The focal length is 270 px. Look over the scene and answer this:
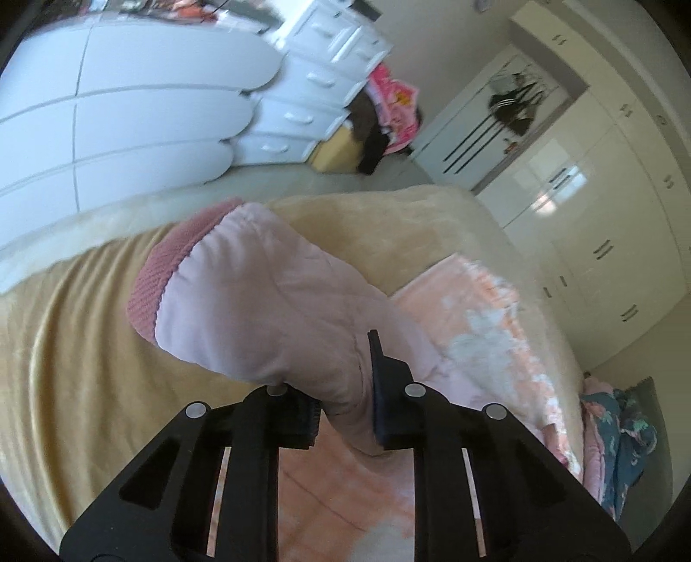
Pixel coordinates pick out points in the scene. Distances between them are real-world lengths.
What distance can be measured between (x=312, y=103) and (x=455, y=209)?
746 millimetres

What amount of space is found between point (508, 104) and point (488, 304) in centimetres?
282.6

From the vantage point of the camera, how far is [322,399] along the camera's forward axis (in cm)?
7.7

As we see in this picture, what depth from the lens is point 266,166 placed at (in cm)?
123.2

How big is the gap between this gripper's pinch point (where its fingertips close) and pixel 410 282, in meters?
0.31

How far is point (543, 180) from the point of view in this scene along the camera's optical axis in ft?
6.06

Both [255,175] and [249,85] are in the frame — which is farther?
[255,175]

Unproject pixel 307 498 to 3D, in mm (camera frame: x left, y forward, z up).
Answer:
(31, 161, -184)

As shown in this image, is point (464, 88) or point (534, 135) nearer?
point (534, 135)

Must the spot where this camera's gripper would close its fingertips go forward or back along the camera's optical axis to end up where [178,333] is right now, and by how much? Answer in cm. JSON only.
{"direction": "back", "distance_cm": 6.8}

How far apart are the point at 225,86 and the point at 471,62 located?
8.727 ft

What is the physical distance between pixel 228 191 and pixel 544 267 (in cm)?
269.0

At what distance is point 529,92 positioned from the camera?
1.86 meters

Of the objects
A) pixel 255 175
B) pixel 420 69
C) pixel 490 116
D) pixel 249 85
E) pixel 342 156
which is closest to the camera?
pixel 249 85

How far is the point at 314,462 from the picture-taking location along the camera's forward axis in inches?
7.32

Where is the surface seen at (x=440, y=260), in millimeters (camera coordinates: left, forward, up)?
(-204, 544, 33)

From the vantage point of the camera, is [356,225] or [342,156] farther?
[342,156]

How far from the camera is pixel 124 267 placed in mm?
193

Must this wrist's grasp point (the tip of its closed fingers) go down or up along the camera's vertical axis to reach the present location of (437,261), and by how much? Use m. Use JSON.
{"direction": "up", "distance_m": 0.064}

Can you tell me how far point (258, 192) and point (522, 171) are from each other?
228.8 cm

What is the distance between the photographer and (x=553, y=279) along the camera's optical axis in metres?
2.05

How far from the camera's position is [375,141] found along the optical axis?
133.7cm

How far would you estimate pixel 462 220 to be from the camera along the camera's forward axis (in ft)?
2.86

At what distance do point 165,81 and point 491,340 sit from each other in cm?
102.3

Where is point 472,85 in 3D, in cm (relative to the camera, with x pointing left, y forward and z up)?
(-149.3, 226.6, 223.0)

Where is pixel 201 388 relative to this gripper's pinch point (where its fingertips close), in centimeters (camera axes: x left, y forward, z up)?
(11.7, 5.0, -5.7)

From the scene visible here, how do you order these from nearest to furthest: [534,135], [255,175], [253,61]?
[253,61] → [255,175] → [534,135]
